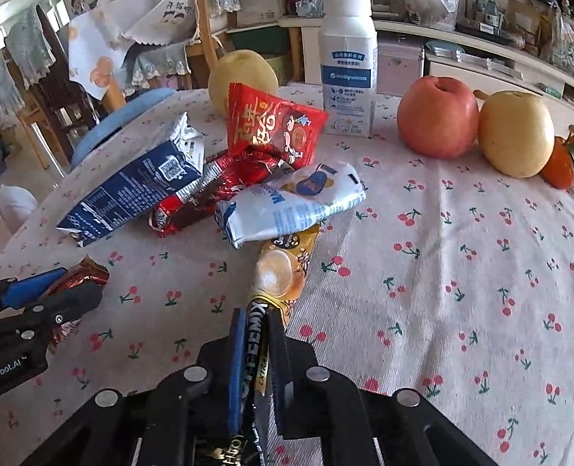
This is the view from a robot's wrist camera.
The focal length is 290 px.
measured depth of the surface at (40, 351): 3.4 in
the surface at (214, 41) / the surface at (371, 43) distance: 49.1 in
closer to viewer the surface at (65, 67) vs the surface at (84, 301): The surface at (84, 301)
depth of the surface at (371, 43): 7.6 in
the surface at (40, 351) to the surface at (84, 301) straight line: 2.1 in
d(the surface at (65, 67), the surface at (423, 113)): 54.1 in
the surface at (241, 290) depth: 6.3 in
